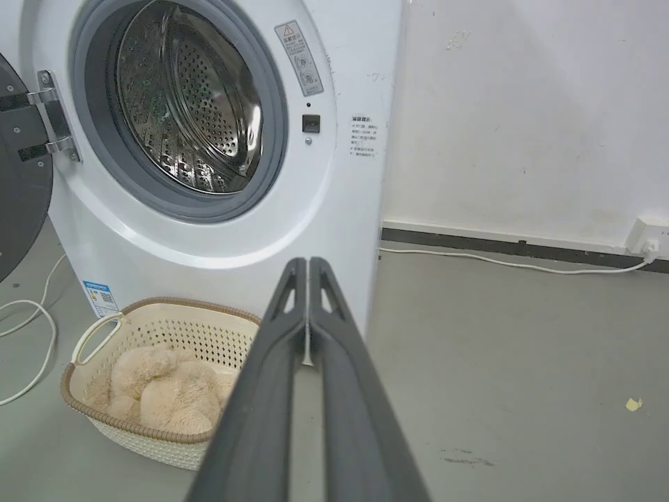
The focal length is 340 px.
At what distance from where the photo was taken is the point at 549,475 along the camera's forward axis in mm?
555

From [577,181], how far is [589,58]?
287mm

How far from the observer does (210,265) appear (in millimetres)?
574

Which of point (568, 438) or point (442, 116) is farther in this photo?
point (442, 116)

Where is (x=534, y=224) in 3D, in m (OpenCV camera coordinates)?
(0.545, -0.073, 0.994)

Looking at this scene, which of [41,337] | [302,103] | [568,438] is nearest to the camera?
[302,103]

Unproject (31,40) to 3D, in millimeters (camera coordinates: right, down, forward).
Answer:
(-432, -303, 430)

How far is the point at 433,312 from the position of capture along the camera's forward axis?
2.815ft

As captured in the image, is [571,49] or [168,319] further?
[571,49]

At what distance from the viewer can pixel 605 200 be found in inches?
36.44

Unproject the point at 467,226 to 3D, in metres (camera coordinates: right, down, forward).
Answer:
(0.380, -0.071, 1.033)

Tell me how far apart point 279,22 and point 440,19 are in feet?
1.84

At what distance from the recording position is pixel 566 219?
0.97 meters

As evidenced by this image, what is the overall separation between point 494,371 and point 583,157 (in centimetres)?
57.1

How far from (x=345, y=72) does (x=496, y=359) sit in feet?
2.12

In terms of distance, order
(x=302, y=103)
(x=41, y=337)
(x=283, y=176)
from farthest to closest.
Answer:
(x=41, y=337)
(x=283, y=176)
(x=302, y=103)

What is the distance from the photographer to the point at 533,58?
30.90 inches

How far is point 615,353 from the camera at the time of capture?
2.492ft

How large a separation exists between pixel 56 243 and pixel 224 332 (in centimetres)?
86.1

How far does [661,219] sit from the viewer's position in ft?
3.03

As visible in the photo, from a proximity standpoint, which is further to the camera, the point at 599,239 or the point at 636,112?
the point at 599,239

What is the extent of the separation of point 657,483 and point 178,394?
0.75 metres

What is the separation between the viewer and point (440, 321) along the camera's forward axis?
0.83m
